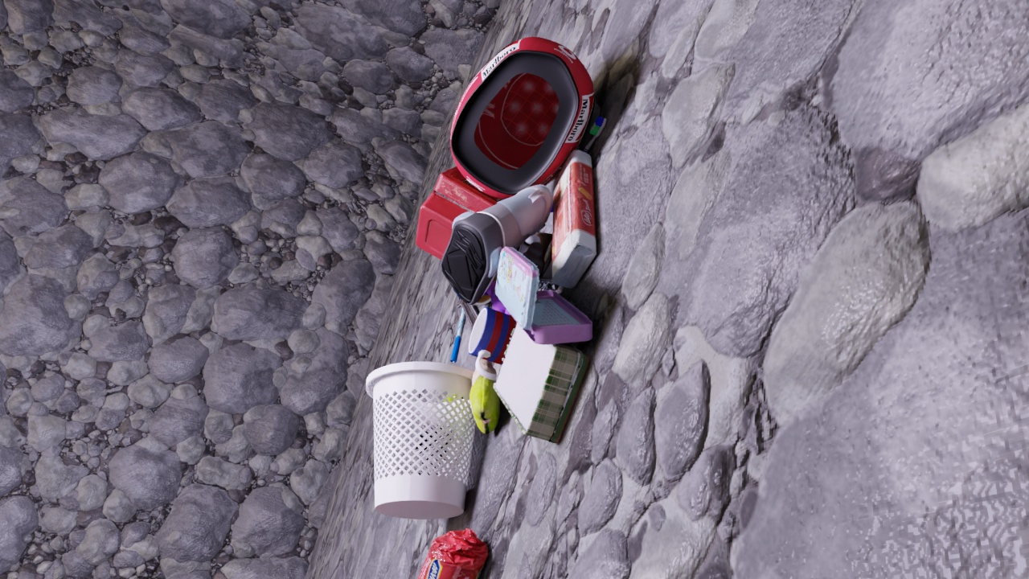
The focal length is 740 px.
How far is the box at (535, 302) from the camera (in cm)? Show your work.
Edges: (500, 250), (589, 340)
Real size across the view ≈ 16.0 cm
Apparent size = √((589 - 500)² + (340 - 250)²) = 127 px
Distance from the camera = focal length · real size / apparent size = 740 · 16.0 / 127 = 93.2 cm
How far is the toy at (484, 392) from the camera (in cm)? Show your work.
Edges: (481, 351), (491, 432)
Real size across the view ≈ 12.3 cm
Apparent size = √((491 - 481)² + (432 - 351)²) = 82 px
Distance from the camera = focal length · real size / apparent size = 740 · 12.3 / 82 = 111.0 cm
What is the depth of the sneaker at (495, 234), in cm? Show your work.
Edges: (545, 186), (455, 293)
Real size across the view ≈ 21.6 cm
Apparent size = √((545 - 455)² + (293 - 186)²) = 140 px
Distance from the camera = focal length · real size / apparent size = 740 · 21.6 / 140 = 114.2 cm
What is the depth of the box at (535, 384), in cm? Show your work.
Edges: (564, 345), (530, 436)
Real size across the view ≈ 12.2 cm
Apparent size = √((564 - 530)² + (436 - 345)²) = 97 px
Distance from the camera = focal length · real size / apparent size = 740 · 12.2 / 97 = 93.1 cm
